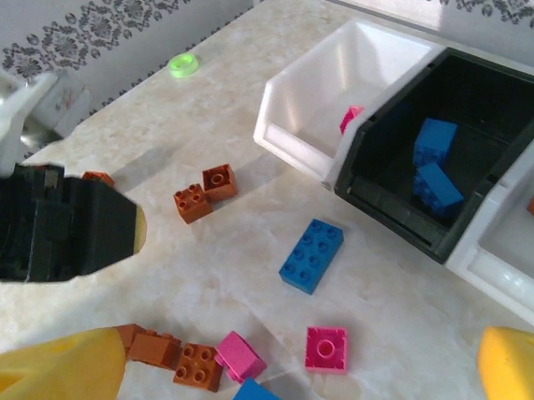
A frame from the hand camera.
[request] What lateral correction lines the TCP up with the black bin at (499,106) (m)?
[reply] 0.197 m right
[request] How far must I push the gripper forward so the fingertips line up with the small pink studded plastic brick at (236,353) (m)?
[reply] 0.137 m
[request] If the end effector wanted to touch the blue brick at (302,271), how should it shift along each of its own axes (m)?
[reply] 0.003 m right, 0.117 m down, 0.196 m forward
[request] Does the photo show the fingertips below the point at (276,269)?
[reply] yes
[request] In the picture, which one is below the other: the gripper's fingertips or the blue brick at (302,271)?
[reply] the gripper's fingertips
